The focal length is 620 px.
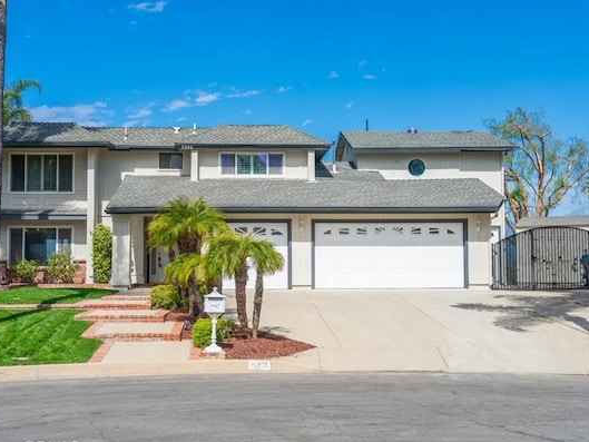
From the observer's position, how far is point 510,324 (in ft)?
50.4

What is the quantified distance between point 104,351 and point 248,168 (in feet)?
42.9

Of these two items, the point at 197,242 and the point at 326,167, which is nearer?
the point at 197,242

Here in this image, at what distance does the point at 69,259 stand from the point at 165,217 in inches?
400

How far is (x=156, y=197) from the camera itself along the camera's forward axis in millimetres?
21483

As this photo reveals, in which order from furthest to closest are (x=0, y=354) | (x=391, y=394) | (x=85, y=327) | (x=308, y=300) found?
(x=308, y=300)
(x=85, y=327)
(x=0, y=354)
(x=391, y=394)

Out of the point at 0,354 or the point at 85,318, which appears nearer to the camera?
the point at 0,354

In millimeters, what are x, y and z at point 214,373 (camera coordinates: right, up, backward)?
(-1423, -2704, -10911)

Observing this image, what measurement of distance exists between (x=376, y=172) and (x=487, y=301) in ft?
34.8

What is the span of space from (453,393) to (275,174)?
1570cm

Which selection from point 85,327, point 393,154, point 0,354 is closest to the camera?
point 0,354

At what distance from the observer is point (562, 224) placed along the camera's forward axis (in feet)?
108

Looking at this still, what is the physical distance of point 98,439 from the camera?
21.9 feet

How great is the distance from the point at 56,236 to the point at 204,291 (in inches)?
405

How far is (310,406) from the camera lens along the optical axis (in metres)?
8.28

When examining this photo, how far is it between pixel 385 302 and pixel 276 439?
475 inches

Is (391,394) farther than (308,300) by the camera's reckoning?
No

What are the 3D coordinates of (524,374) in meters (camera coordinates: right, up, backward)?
(4.17, -2.78, -11.37)

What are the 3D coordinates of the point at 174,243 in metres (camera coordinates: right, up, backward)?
(-2.91, -0.54, -14.84)

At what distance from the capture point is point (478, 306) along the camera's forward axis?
1778 cm

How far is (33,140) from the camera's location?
23.2 metres

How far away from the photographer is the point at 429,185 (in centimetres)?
2416

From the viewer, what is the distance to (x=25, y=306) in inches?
639
